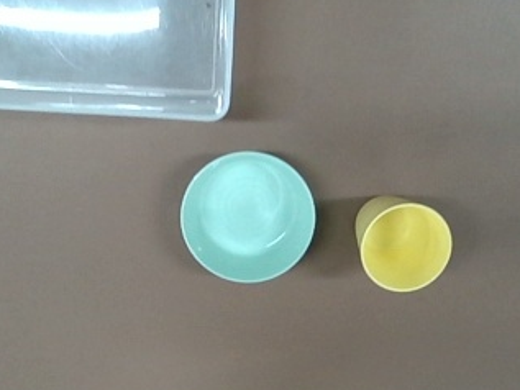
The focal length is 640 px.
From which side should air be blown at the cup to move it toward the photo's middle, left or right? Right.
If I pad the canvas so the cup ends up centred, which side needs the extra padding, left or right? Right.
